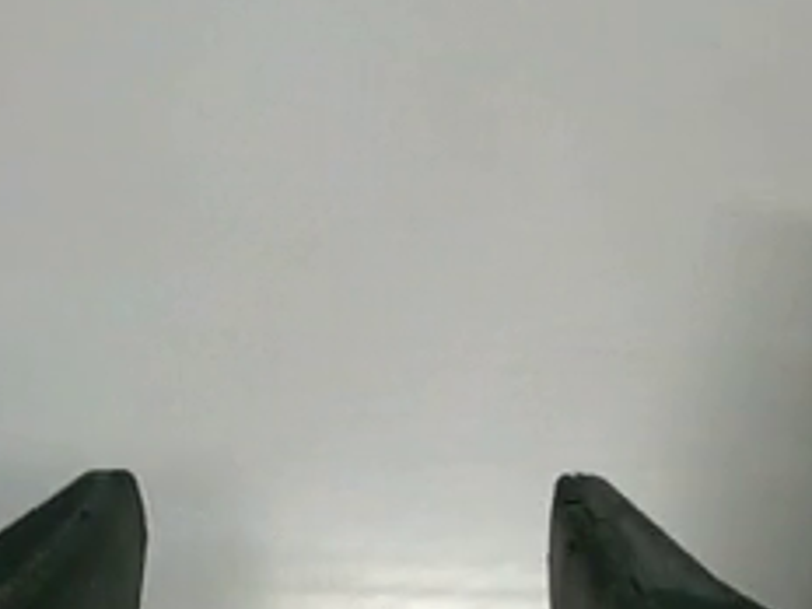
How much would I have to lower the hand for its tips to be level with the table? 0.178 m
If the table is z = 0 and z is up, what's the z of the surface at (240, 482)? 0.000 m
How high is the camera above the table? 0.326 m
